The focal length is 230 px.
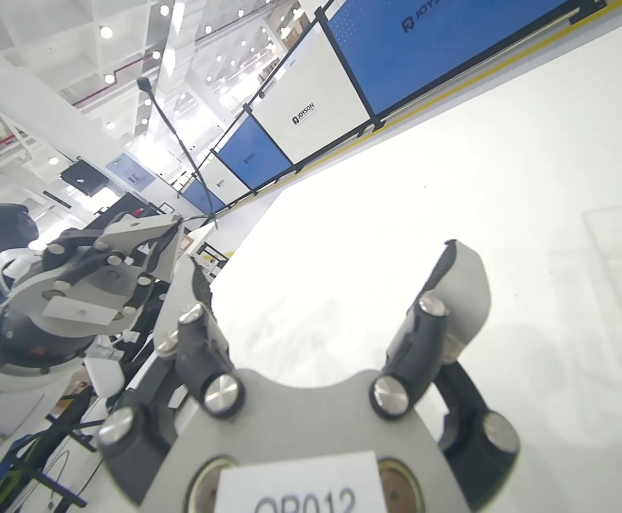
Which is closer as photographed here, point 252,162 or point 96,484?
point 96,484

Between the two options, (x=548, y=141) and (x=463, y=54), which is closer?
(x=548, y=141)

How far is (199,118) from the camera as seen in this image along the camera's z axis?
5.778m

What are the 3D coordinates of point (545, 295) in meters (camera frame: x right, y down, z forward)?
(0.164, 0.036, 0.156)

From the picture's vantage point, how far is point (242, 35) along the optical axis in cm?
575.1

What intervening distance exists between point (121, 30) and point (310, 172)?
579.0cm

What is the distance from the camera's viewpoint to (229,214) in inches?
174.73

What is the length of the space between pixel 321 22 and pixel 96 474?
13.528 feet

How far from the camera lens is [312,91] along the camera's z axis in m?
2.385

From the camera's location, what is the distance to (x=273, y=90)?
8.359 ft

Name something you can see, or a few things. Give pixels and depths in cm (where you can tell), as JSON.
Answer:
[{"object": "table", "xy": [414, 169], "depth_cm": 36.5}, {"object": "zip tie", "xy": [169, 125]}]

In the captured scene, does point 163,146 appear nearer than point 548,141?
No

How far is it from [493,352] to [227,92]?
24.922 ft

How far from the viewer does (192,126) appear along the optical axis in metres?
5.739

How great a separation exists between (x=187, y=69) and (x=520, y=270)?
763.6 cm

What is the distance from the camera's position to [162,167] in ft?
18.128

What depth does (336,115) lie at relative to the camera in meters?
2.507

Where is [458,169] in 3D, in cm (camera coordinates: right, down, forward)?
(19.6, -10.3, 29.9)
